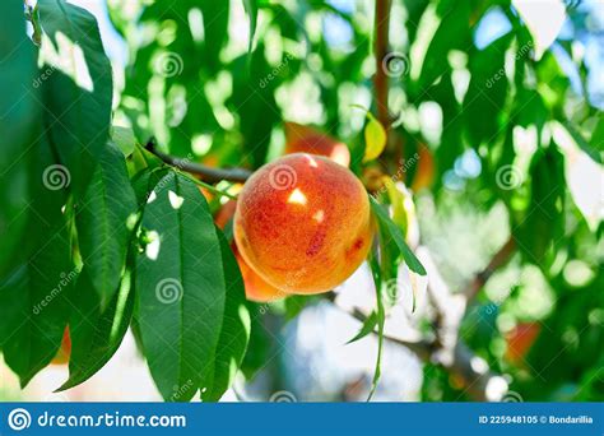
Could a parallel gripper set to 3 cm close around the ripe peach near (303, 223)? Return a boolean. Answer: false
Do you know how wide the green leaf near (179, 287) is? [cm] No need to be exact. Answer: 4
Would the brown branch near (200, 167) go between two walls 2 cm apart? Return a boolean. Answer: true
